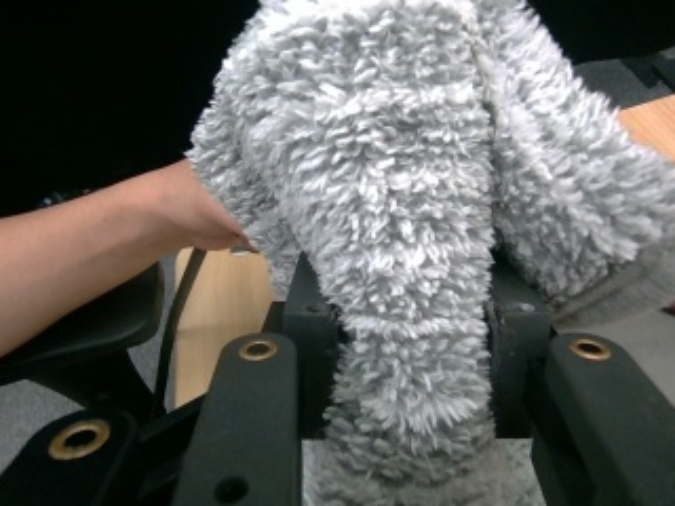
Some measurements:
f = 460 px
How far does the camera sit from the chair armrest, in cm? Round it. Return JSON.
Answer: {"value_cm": 33}
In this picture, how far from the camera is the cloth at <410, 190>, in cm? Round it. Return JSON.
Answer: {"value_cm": 8}
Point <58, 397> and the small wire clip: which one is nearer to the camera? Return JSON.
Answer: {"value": null}
